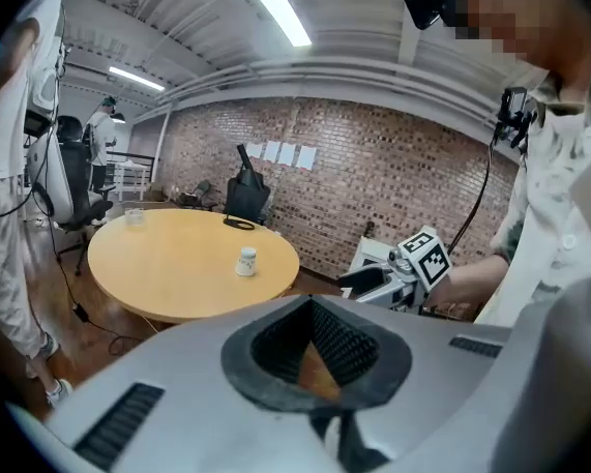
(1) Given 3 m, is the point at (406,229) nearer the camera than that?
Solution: Yes
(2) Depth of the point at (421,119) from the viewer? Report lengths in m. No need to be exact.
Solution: 1.2
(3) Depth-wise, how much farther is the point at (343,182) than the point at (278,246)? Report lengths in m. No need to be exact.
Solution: 0.9
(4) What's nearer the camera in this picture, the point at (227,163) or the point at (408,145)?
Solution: point at (408,145)
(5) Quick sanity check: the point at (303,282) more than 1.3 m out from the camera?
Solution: Yes
